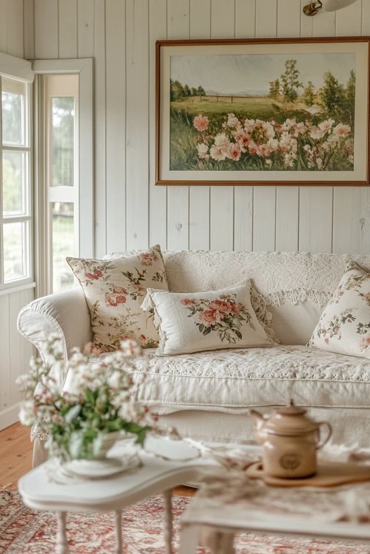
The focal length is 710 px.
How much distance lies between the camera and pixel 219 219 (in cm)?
396

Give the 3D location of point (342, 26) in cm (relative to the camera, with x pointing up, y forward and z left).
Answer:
(132, 373, -83)

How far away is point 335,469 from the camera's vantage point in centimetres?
180

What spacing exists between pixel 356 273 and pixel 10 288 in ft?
6.11

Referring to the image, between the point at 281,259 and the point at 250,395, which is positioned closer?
the point at 250,395

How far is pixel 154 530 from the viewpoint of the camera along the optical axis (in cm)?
264

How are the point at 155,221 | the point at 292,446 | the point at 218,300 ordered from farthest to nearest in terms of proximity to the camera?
the point at 155,221
the point at 218,300
the point at 292,446

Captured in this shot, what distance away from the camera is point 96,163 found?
4.06m

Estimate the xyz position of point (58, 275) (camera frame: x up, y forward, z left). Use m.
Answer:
(0.01, 4.29, 0.77)

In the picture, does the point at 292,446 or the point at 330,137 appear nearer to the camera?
the point at 292,446

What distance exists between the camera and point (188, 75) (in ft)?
12.8

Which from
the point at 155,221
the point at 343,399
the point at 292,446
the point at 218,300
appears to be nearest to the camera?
the point at 292,446

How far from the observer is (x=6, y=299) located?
389cm

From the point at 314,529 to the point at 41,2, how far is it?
3483 millimetres

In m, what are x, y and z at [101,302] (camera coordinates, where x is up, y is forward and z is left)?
(-0.12, 3.34, 0.39)

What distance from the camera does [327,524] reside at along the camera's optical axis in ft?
4.86

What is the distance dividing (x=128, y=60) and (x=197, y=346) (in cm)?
176

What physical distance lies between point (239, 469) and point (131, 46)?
283 centimetres

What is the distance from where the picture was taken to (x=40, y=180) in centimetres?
418

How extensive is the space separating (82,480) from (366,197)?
2591 millimetres

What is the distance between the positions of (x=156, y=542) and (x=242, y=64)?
2.50 m

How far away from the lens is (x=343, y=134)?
3775mm

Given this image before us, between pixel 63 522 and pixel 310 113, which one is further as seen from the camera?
pixel 310 113
